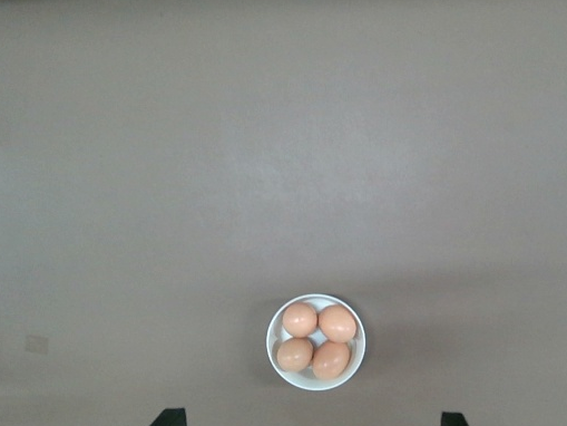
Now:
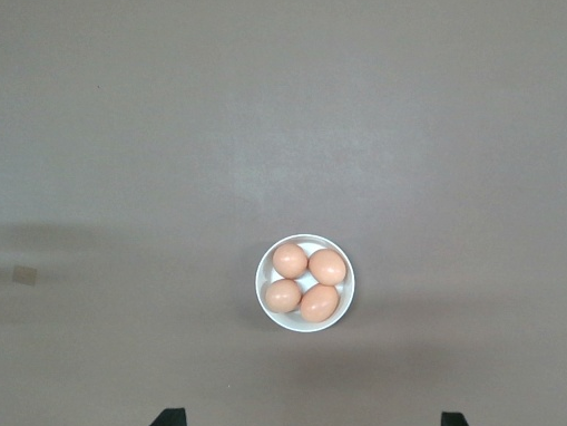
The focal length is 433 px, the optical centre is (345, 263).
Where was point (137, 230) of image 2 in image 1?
[145, 294]
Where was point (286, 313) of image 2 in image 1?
[299, 372]
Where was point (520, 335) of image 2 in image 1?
[534, 377]
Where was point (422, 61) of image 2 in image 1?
[421, 112]
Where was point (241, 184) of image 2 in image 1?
[246, 244]
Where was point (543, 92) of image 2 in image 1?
[544, 135]
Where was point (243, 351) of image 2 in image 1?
[257, 409]
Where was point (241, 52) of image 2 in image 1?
[239, 114]
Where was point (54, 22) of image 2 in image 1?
[53, 95]
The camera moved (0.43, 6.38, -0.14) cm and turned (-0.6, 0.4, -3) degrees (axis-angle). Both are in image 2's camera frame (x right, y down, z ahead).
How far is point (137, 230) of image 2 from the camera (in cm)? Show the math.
Same point in image 1: (145, 294)
Lens distortion: small
Without the rotation = (145, 294) rotated by (0.6, -0.4, 3) degrees = (140, 279)
Parallax in y = 279 − 230 = 49 px
Pixels from centre = 279 − 263 = 16 px
Depth = (focal length × move down − pixels from centre × move ahead) ÷ parallax = (433 × 6.38 − 16 × (-0.14)) ÷ 49 = (2762.54 − (-2.24)) ÷ 49 = 2764.78 ÷ 49 = 56.4 cm
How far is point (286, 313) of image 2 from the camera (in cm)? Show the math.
Same point in image 1: (299, 372)
Lens distortion: small
Without the rotation = (299, 372) rotated by (0.6, -0.4, 3) degrees = (291, 365)
Parallax in y = 365 − 313 = 52 px
Pixels from centre = 365 − 263 = 102 px
Depth = (focal length × move down − pixels from centre × move ahead) ÷ parallax = (433 × 6.38 − 102 × (-0.14)) ÷ 52 = (2762.54 − (-14.28)) ÷ 52 = 2776.82 ÷ 52 = 53.4 cm
